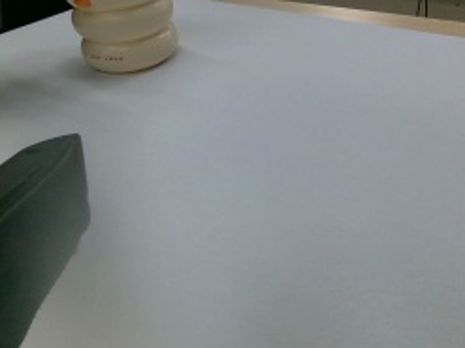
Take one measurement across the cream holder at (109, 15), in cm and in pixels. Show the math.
Actual size: about 9.8 cm
Opposite edges: (72, 23), (172, 4)
Size in the image = sqrt((172 - 72)^2 + (23 - 4)^2) = 102 px
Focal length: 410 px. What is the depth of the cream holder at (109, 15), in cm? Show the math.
Depth = focal length * actual size / size in the image = 410 * 9.8 / 102 = 39.4 cm
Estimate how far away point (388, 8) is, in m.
1.519
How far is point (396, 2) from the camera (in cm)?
149.0
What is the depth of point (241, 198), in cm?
24.6
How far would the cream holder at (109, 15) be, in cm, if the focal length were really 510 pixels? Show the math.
Depth = focal length * actual size / size in the image = 510 * 9.8 / 102 = 49.0 cm
